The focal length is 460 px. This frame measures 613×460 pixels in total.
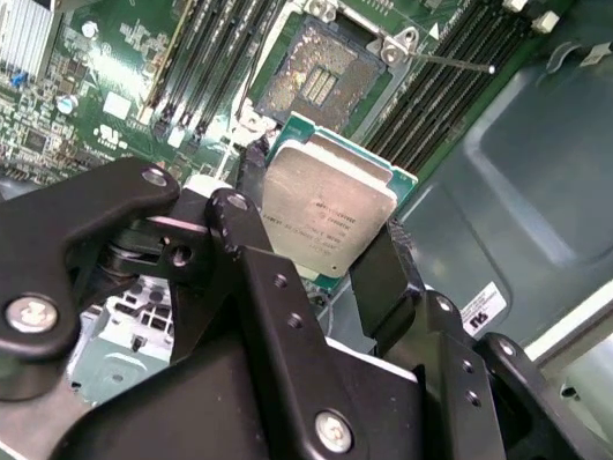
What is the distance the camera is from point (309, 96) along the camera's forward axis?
0.259 metres

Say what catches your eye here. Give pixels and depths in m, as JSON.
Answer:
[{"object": "thin metal lever", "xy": [445, 60], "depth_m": 0.246}, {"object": "cpu", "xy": [328, 205], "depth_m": 0.144}]

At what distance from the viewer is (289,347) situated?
7.3cm

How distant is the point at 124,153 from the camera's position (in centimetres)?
27.5

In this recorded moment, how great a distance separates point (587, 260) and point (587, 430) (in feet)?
0.299

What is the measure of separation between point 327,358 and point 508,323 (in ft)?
0.464

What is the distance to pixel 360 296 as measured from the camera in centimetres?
14.7

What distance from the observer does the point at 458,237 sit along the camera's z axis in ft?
0.803

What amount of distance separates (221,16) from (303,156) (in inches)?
5.50

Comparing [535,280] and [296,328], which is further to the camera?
[535,280]

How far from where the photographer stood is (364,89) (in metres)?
0.259

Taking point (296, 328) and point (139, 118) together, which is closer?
point (296, 328)

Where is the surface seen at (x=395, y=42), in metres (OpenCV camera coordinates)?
(0.047, -0.100, 0.244)

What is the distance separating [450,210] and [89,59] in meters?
0.217

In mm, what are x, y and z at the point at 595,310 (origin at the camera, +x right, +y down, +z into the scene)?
(96, 27, 155)

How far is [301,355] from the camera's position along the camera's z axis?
7.2 centimetres

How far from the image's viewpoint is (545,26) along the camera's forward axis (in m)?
0.229
